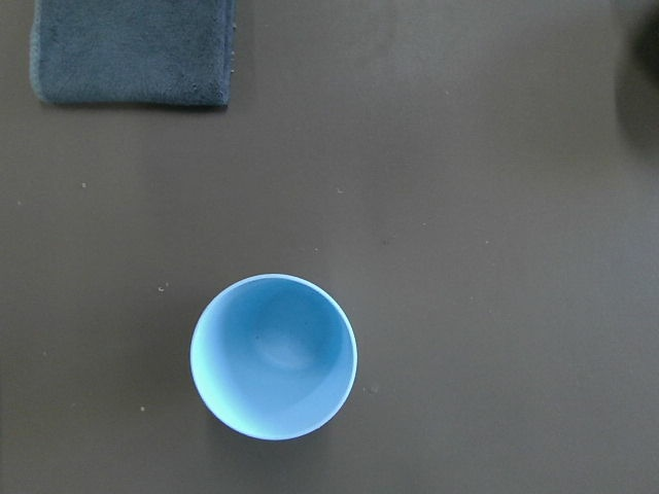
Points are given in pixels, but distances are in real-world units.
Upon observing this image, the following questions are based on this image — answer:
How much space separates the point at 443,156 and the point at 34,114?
10.46 inches

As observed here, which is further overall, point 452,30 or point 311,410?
point 452,30

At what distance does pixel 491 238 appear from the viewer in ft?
0.98

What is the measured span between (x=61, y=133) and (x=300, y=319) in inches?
7.72

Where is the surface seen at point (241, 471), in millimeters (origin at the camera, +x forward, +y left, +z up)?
(304, 57, -145)

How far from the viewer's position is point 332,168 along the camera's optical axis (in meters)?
0.30

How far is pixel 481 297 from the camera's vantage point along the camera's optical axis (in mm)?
300

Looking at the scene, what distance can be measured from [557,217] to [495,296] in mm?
63

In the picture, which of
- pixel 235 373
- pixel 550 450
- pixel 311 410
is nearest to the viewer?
pixel 311 410

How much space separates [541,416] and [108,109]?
33.8 centimetres

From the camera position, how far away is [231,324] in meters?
0.27

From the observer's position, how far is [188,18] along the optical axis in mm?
296

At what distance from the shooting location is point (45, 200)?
1.011ft

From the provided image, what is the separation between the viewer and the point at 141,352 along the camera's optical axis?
12.04 inches

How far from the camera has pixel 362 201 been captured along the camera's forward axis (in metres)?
0.30

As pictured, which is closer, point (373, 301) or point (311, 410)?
point (311, 410)

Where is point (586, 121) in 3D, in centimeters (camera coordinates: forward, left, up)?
(29.9, -16.1, 7.8)

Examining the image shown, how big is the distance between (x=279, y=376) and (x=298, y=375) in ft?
0.04

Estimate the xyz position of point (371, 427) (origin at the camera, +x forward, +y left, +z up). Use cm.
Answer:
(30.2, -2.6, -11.6)

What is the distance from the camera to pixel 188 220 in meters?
0.31

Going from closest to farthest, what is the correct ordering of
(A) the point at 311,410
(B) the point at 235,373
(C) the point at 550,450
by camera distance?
(A) the point at 311,410 → (B) the point at 235,373 → (C) the point at 550,450

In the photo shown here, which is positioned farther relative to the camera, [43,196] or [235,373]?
[43,196]

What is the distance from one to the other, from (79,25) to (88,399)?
239mm
